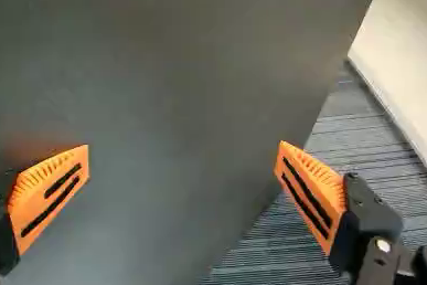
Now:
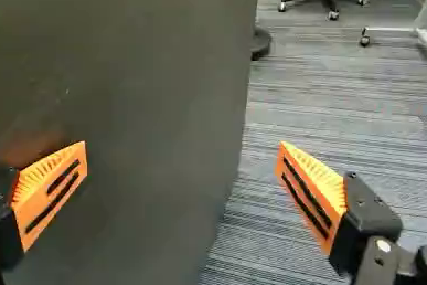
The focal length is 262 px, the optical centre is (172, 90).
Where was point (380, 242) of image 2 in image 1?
on the gripper
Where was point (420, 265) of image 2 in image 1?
on the gripper
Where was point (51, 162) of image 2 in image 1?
on the gripper
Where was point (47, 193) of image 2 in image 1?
on the gripper
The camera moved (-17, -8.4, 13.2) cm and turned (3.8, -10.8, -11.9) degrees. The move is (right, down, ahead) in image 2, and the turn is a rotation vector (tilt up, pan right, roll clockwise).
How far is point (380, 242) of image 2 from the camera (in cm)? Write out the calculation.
Match in image 1: it moves with the camera, so can't triangulate
Depth ≈ 10.5 cm
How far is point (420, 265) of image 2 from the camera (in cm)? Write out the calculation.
Match in image 1: it moves with the camera, so can't triangulate
Depth ≈ 9.6 cm
